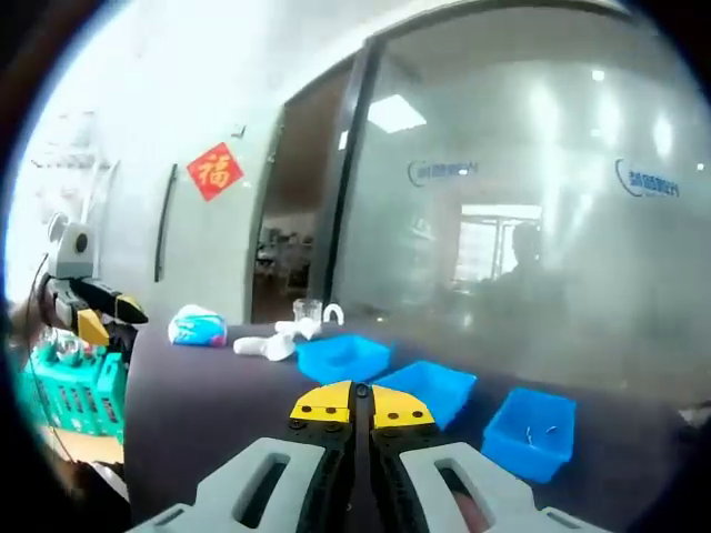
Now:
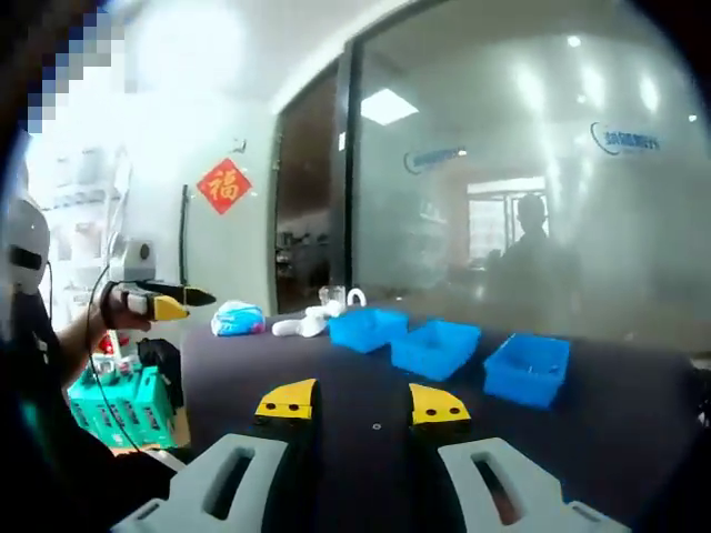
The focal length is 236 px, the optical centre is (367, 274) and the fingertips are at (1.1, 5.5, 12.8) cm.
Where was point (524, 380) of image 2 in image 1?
[527, 451]
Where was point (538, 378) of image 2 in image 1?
[543, 450]
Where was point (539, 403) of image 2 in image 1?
[540, 477]
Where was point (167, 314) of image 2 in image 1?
[88, 334]
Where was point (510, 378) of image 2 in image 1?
[512, 449]
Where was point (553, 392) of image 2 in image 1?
[556, 468]
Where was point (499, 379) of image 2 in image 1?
[498, 446]
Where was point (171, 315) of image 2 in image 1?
[93, 336]
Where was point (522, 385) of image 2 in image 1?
[525, 459]
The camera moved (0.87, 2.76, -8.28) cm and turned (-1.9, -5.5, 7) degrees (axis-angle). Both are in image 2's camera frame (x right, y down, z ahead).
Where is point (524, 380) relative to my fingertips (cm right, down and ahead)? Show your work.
In image 1: (527, 451)
Lens distortion: too large to triangulate
Depth ≈ 23.7 cm
Right of the camera ≈ 20.7 cm
Down from the camera ≈ 14.0 cm
Offset = (right, down, depth) − fingertips = (20.7, 14.0, 23.7) − (1.1, 5.5, 12.8) = (19.6, 8.5, 10.9) cm
If I closed now, would that point be between the fingertips? no
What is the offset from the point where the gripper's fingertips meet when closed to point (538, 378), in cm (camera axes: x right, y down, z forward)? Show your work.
In image 1: (543, 450)
Lens distortion: too large to triangulate
Depth ≈ 22.2 cm
Right of the camera ≈ 21.8 cm
Down from the camera ≈ 13.4 cm
Offset = (right, down, depth) − fingertips = (21.8, 13.4, 22.2) − (1.1, 5.5, 12.8) = (20.7, 7.9, 9.4) cm
If I closed now, would that point be between the fingertips? no
